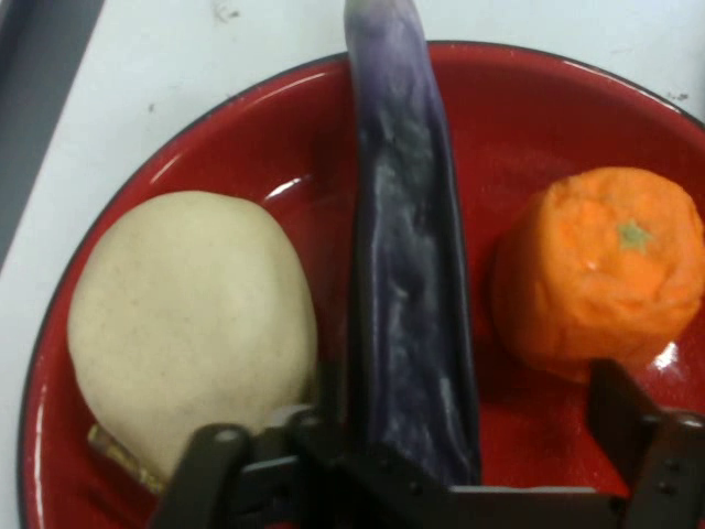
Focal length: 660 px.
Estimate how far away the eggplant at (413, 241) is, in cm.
19.8
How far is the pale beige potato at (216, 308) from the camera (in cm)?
18.7
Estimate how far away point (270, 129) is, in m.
0.236
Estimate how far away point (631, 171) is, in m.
0.195
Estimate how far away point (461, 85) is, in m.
0.232
